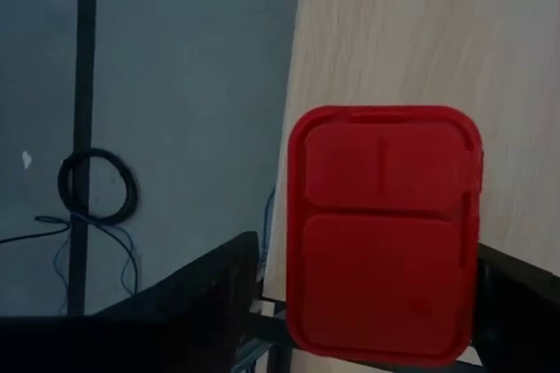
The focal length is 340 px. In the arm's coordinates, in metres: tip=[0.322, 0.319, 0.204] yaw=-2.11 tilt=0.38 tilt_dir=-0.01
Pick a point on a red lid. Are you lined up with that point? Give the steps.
Red lid: at (386, 160)
Where the gripper would land: (355, 248)
Error right in the image ≈ 0.010 m
Error up in the image ≈ 0.027 m
Image right, in the arm's axes = (cos(yaw), sin(yaw)) = (cos(-2.11), sin(-2.11)) = (-0.513, -0.858)
Image up, in the arm's axes = (-sin(yaw), cos(yaw)) = (0.858, -0.513)
Move = error right × image right + error up × image up = 0.010 × (-0.513, -0.858) + 0.027 × (0.858, -0.513) = (0.018, -0.022) m
Target = tip + move = (0.322, 0.319) + (0.018, -0.022) = (0.340, 0.297) m
Length of the move = √(0.018² + (-0.022)²) = 0.028 m
Lined up (within 0.02 m)? 0.028 ≥ 0.02, so no
